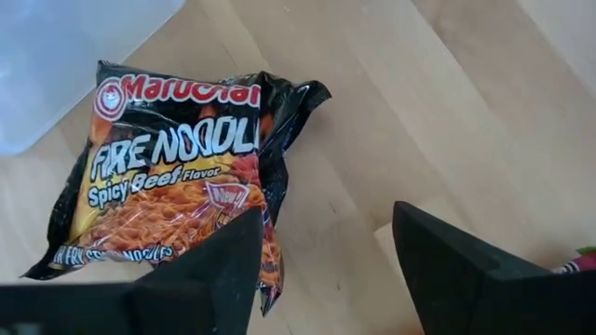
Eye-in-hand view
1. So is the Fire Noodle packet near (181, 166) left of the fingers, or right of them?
left
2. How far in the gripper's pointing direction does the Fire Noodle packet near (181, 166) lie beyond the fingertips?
1.6 inches
